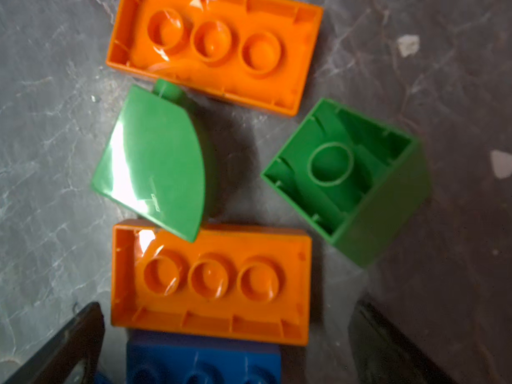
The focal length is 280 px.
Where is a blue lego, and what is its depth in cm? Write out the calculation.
Position in the image: (200, 377)
Opposite edges: (127, 374), (280, 374)
Size in the image = 280 - 127 = 153 px
Actual size ≈ 4.6 cm
Depth = focal length × actual size / size in the image = 280 × 4.6 / 153 = 8.4 cm
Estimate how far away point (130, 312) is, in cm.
9.7
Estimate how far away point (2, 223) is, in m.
0.113
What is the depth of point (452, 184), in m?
0.095
